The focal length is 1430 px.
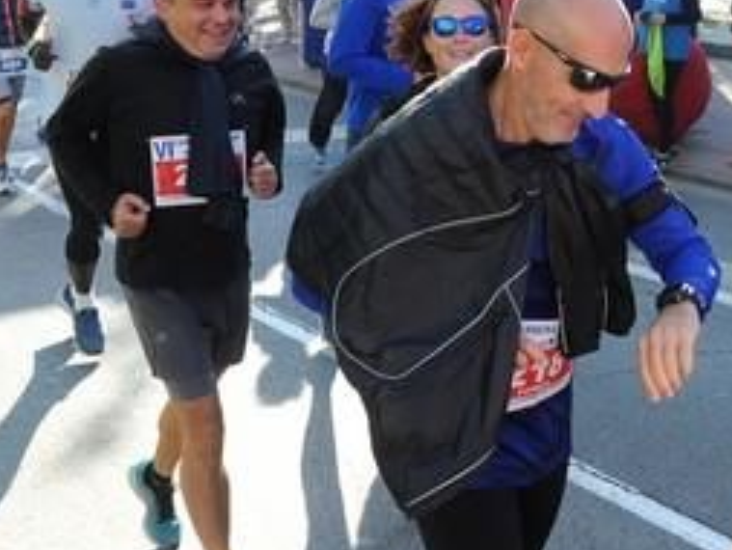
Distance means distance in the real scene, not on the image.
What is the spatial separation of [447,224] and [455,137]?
0.55 ft

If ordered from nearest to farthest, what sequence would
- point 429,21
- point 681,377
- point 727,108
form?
1. point 681,377
2. point 429,21
3. point 727,108

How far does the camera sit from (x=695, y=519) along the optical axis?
4636mm

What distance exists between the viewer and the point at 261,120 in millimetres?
4502

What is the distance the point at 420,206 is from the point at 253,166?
5.78 ft

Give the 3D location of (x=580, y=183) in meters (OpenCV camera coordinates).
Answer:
(0.43, -0.18, 2.83)

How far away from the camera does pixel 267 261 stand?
805 cm

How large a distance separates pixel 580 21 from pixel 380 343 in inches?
28.1

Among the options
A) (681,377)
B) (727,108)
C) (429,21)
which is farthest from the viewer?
(727,108)

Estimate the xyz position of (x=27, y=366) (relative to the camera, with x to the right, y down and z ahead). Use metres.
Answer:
(-1.44, 0.38, 6.42)

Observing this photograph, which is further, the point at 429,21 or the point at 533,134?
the point at 429,21

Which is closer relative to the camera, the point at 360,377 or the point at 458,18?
the point at 360,377

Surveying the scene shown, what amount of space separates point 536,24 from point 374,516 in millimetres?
2556

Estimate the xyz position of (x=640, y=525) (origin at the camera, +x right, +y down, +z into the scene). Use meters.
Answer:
(0.89, 0.81, 4.62)

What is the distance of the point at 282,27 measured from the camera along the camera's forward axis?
2041cm

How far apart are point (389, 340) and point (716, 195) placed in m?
7.42

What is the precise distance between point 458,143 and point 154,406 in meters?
3.36

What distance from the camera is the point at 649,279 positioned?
7400 mm

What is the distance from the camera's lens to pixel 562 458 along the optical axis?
302 centimetres

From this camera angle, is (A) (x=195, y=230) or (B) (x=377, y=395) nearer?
(B) (x=377, y=395)

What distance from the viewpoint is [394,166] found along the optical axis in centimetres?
275

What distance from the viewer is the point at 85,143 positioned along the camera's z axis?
4122 millimetres

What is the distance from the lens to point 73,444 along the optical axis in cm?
550
